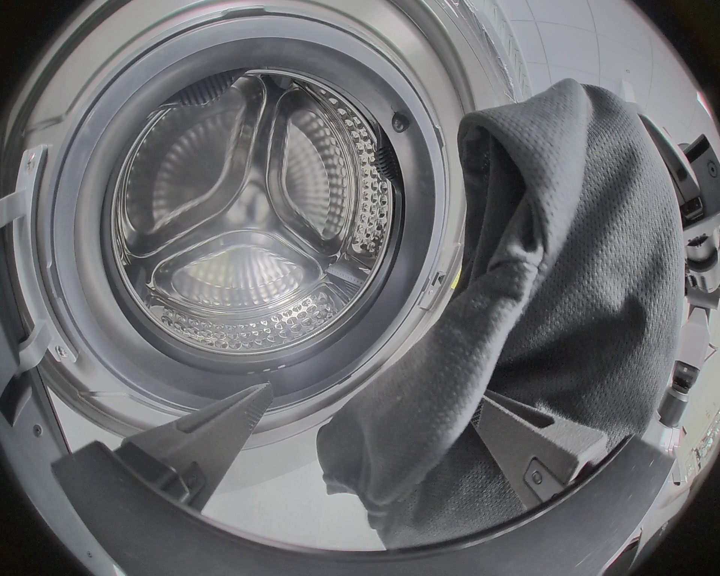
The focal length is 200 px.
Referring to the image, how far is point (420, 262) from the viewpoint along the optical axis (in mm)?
228

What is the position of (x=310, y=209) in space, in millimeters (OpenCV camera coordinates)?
(-108, -173, 407)

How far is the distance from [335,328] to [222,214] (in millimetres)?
290

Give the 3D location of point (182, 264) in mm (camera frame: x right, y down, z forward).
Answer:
(-346, -46, 298)

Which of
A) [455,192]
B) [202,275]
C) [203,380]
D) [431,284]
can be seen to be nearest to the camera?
[203,380]

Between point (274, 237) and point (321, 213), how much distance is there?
0.400ft

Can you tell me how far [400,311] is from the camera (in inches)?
9.75

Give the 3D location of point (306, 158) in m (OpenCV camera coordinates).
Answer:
(-0.105, -0.260, 0.340)

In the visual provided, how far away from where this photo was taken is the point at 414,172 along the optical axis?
0.571 ft

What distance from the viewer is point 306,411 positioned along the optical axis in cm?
22.5

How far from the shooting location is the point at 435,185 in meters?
0.169

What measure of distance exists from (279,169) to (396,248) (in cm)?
27.4

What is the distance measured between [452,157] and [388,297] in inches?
7.45

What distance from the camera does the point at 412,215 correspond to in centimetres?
21.8

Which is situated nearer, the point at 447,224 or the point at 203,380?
the point at 203,380

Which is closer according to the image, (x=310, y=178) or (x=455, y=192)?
(x=455, y=192)

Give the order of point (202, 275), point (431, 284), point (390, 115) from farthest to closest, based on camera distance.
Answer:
point (202, 275)
point (431, 284)
point (390, 115)

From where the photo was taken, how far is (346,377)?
0.233m

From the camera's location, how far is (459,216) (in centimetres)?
22.8

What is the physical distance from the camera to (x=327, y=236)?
471 mm

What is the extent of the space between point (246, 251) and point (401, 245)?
1.038 feet

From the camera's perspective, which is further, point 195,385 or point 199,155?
point 199,155

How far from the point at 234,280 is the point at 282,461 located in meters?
0.367
